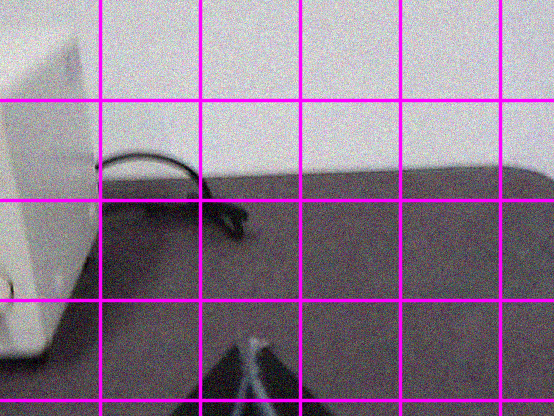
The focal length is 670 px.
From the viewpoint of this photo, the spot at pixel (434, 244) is six hundred sixty-four millimetres away.
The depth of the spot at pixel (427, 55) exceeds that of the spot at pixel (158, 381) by three hundred thirty-seven millimetres.
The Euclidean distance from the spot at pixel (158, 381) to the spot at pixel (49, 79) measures two hundred twenty-six millimetres.
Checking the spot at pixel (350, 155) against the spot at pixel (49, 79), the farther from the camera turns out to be the spot at pixel (350, 155).
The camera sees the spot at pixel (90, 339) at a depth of five hundred five millimetres.
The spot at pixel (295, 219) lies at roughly seven hundred thirteen millimetres from the camera.
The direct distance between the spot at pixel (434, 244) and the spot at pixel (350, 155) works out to two hundred twenty-two millimetres.
